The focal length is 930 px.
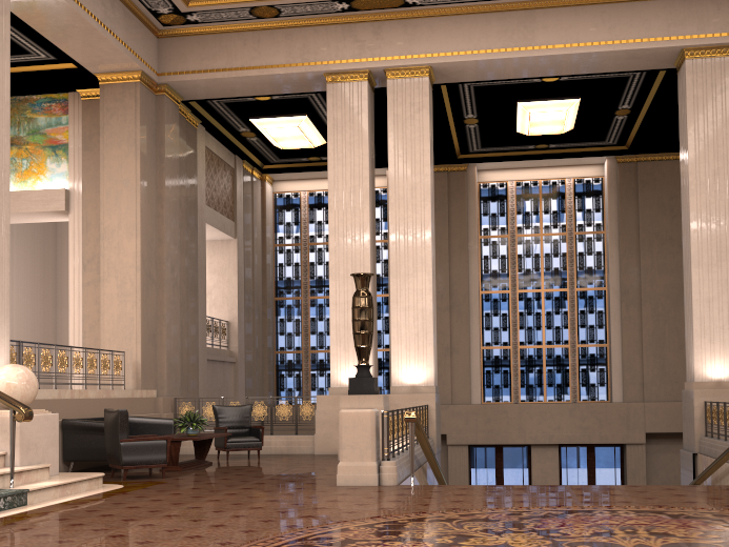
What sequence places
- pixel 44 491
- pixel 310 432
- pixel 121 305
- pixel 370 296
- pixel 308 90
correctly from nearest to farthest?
pixel 44 491
pixel 370 296
pixel 121 305
pixel 308 90
pixel 310 432

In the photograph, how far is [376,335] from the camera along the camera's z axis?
51.7 ft

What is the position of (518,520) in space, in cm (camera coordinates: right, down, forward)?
(118, 189, 696)

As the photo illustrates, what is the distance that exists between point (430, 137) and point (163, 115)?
15.2 ft

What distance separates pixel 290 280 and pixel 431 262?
846 centimetres

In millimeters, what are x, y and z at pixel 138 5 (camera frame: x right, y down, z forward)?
(-3616, -4256, 15260)

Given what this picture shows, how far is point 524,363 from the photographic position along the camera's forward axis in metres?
22.0

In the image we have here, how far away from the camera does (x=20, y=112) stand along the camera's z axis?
1678 cm

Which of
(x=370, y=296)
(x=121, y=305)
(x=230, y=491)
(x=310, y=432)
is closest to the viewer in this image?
(x=230, y=491)

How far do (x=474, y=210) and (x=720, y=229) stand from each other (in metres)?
8.08

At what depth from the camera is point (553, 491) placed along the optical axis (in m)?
8.83

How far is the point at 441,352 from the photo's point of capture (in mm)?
21689

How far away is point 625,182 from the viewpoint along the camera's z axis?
21.6m

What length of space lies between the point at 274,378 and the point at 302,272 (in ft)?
8.88

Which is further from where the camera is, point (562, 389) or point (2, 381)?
point (562, 389)

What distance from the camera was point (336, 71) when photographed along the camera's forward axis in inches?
621

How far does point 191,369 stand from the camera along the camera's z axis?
1742 centimetres

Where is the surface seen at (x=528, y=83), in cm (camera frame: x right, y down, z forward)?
(295, -339, 1703)

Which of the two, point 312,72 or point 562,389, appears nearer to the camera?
point 312,72

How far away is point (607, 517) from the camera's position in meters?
7.06

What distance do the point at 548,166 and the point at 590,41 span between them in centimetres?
750

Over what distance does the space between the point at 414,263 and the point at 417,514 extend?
821 centimetres

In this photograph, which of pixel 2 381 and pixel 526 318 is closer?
pixel 2 381
